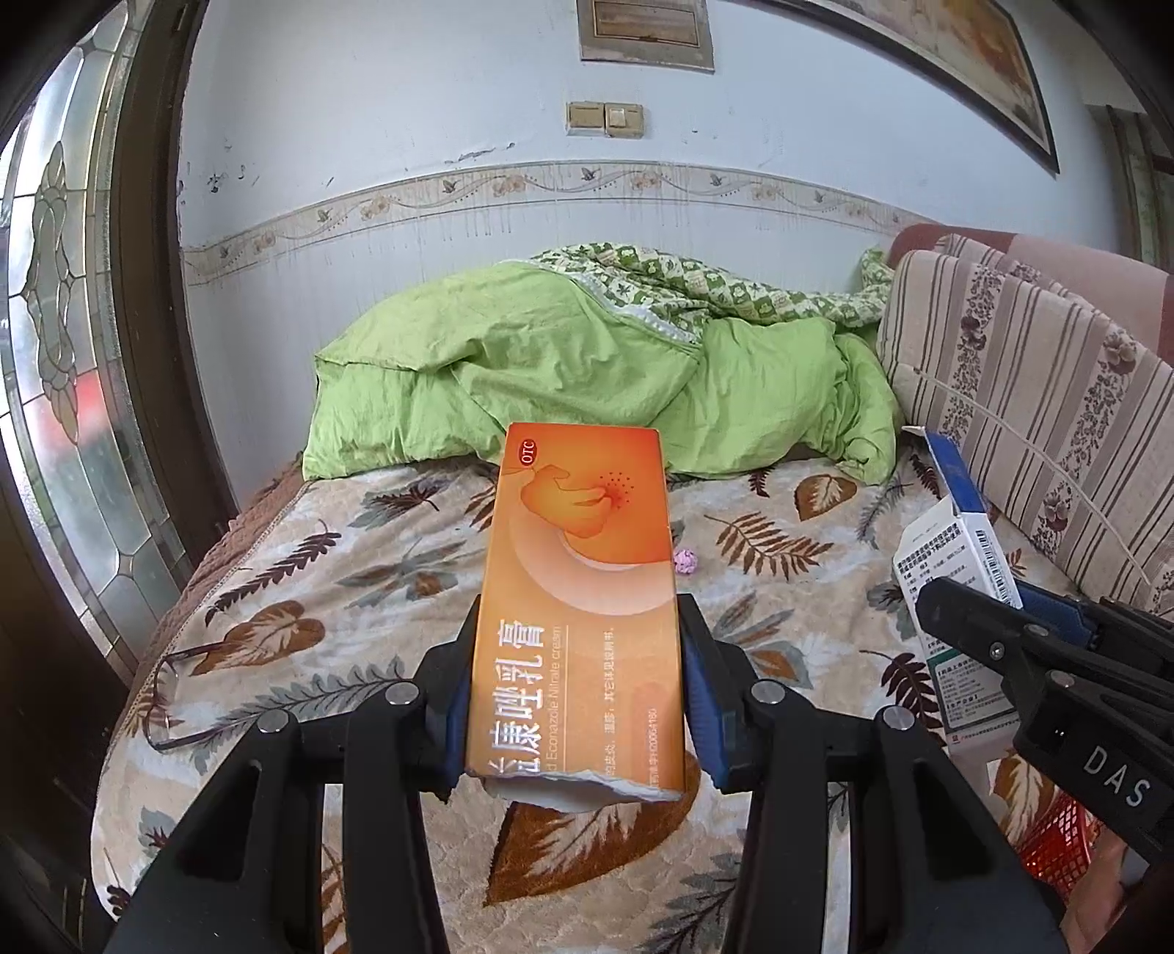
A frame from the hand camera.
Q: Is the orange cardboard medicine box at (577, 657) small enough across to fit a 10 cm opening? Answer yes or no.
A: yes
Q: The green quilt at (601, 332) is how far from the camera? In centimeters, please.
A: 68.6 cm or so.
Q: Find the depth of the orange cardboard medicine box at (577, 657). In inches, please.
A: It's roughly 3.6 in from the lens.
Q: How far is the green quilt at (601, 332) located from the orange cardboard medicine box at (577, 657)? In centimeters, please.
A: Around 65.8 cm.
